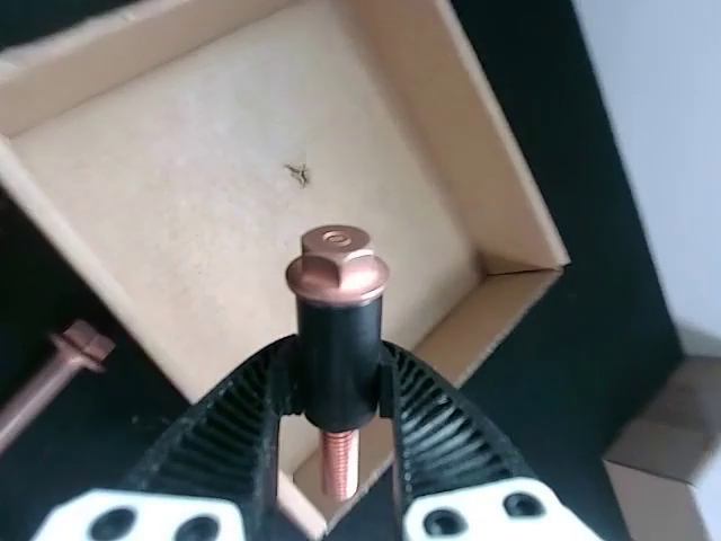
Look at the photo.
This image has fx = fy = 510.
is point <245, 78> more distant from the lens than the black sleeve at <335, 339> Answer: Yep.
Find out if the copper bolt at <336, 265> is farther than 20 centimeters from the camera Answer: Nope.
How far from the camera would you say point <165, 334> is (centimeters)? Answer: About 20.4 centimeters from the camera.
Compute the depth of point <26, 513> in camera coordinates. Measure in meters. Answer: Approximately 0.166 meters.
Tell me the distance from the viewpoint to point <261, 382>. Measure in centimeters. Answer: Close to 10.8 centimeters.
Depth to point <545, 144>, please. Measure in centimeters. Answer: It's 34.6 centimeters away.
